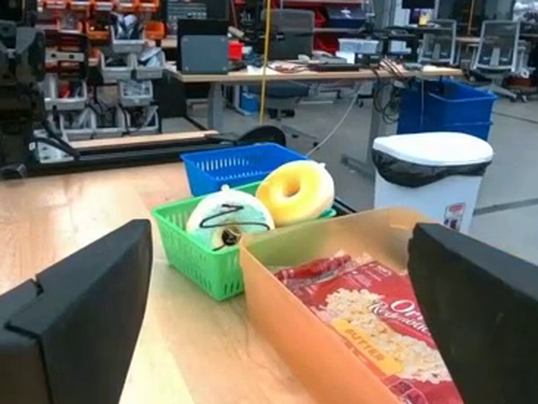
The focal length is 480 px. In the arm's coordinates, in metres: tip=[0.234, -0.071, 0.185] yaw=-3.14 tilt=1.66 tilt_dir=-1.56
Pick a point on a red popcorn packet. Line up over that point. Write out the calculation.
Red popcorn packet: at (365, 303)
Where the gripper would land: below the picture
Gap right in the picture ≈ 0.092 m
Gap up in the picture ≈ 0.220 m
Picture right, in the arm's axes = (cos(yaw), sin(yaw)) = (cos(-3.14), sin(-3.14)) = (-1.000, -0.002)
Picture up, in the arm's axes = (-sin(yaw), cos(yaw)) = (0.002, -1.000)
Move = gap right × picture right + gap up × picture up = 0.092 × (-1.000, -0.002) + 0.220 × (0.002, -1.000) = (-0.092, -0.220) m
Goal = tip + move = (0.234, -0.071) + (-0.092, -0.220) = (0.142, -0.291) m
Length of the move = √((-0.092)² + (-0.220)²) = 0.238 m
Lined up to begin with (within 0.02 m)? 0.238 ≥ 0.02, so no
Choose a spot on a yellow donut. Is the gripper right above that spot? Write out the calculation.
Yellow donut: at (296, 190)
Where the gripper would land: below the picture
Gap right in the picture ≈ 0.055 m
Gap up in the picture ≈ 0.358 m
Picture right, in the arm's axes = (cos(yaw), sin(yaw)) = (cos(-3.14), sin(-3.14)) = (-1.000, -0.002)
Picture up, in the arm's axes = (-sin(yaw), cos(yaw)) = (0.002, -1.000)
Move = gap right × picture right + gap up × picture up = 0.055 × (-1.000, -0.002) + 0.358 × (0.002, -1.000) = (-0.054, -0.358) m
Goal = tip + move = (0.234, -0.071) + (-0.054, -0.358) = (0.180, -0.429) m
Length of the move = √((-0.054)² + (-0.358)²) = 0.362 m
Lined up (within 0.02 m)? 0.362 ≥ 0.02, so no
